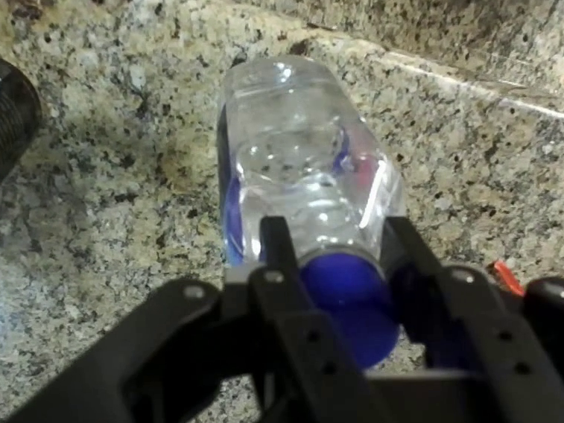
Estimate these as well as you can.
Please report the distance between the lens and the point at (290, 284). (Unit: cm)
Around 12.6cm
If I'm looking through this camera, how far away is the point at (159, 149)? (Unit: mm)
Around 351mm
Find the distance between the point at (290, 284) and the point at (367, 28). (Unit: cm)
Around 37.0cm
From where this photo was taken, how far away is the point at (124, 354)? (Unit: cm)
Around 9.8cm
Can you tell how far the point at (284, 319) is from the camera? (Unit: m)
Around 0.104m
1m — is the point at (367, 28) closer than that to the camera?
Yes
